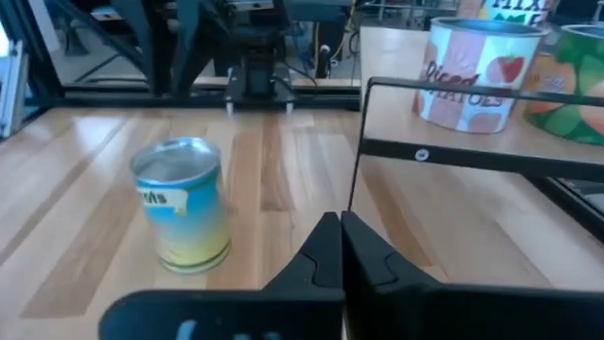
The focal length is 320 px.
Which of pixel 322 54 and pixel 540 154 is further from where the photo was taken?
pixel 322 54

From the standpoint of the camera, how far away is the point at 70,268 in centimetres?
27.2

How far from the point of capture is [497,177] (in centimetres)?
42.5

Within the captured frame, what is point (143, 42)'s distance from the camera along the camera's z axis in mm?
254

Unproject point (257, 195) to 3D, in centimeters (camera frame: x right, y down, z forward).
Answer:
(-5.3, 3.0, 37.0)

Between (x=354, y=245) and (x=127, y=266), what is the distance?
27.0 cm

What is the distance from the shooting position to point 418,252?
305mm

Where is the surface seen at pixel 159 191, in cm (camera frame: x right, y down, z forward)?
(-10.1, 1.5, 22.2)

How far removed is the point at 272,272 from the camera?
0.916 feet

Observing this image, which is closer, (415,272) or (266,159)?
(415,272)

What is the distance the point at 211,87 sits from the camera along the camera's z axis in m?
0.62

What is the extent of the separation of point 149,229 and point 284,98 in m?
0.34

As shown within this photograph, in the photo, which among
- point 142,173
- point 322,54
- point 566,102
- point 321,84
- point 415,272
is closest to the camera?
point 415,272

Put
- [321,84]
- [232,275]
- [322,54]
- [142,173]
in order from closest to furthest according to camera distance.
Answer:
[142,173]
[232,275]
[321,84]
[322,54]

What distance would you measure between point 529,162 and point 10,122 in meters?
0.63

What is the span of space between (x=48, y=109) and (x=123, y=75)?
0.514 feet

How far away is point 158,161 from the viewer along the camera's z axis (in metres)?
0.24

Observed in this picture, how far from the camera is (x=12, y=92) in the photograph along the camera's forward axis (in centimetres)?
46.8

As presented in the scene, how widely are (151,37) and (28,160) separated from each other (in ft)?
0.99

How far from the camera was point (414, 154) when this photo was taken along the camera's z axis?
18.3cm

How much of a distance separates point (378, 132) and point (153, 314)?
17.2cm

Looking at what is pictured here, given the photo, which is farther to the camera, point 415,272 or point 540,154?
point 540,154

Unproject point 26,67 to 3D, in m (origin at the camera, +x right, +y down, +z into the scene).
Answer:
(-0.435, -0.161, 0.490)
